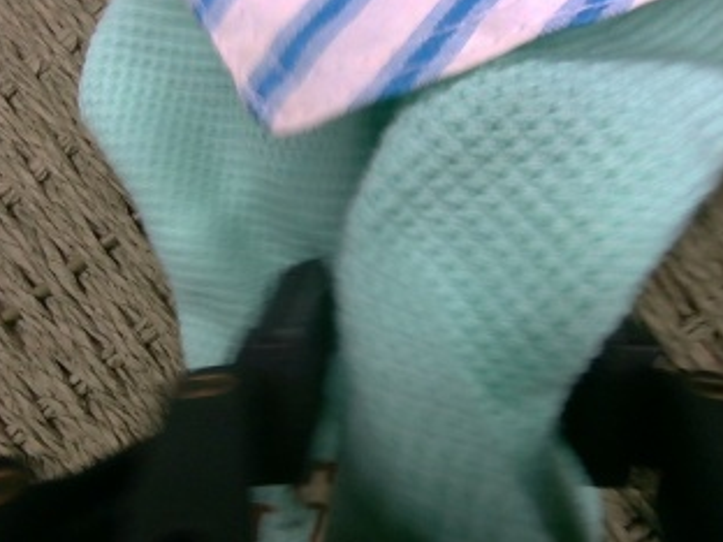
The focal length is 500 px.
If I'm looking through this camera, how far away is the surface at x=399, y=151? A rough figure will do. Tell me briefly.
Approximately 7 cm.
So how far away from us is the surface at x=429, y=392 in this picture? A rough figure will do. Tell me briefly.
7 cm.
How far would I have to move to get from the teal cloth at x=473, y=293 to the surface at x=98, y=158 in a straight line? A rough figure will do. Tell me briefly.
~11 cm
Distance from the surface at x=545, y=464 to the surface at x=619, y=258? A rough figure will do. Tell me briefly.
Somewhere around 3 cm.
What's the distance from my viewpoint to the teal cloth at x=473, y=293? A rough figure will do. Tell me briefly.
It's 7 cm away.
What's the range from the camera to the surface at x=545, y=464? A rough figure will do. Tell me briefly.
That's 7 cm.
